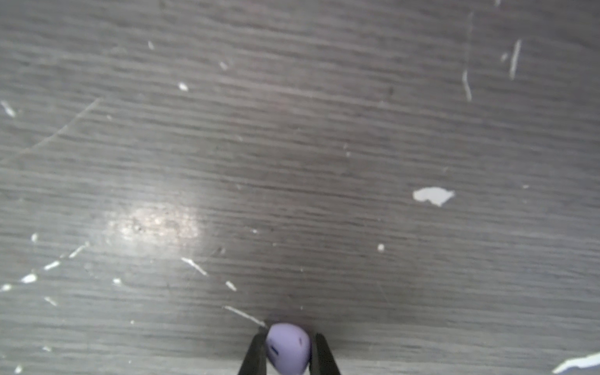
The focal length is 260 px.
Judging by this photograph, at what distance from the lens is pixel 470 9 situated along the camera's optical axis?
7.0 cm

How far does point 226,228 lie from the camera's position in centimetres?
8.0

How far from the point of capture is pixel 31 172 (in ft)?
0.23

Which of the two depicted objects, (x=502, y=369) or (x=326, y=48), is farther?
(x=502, y=369)

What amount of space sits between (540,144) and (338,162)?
0.06 metres

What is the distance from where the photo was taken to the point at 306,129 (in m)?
0.07

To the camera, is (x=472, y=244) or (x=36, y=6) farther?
(x=472, y=244)

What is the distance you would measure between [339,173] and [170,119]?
0.161 feet

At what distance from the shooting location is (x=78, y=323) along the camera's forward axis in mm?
84

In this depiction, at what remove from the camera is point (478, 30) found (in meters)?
0.07

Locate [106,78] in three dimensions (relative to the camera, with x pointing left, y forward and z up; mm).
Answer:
(49, 65, 26)

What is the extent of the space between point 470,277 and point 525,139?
0.05 meters

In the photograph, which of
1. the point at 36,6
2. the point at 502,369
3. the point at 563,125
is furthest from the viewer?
the point at 502,369

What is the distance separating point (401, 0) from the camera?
0.07 meters

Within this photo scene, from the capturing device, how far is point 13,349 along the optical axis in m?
0.08

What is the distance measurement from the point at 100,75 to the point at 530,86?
0.12m

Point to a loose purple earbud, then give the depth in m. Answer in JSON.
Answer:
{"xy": [289, 357], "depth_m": 0.086}

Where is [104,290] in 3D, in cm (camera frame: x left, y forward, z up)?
(6.4, 8.2, -3.2)
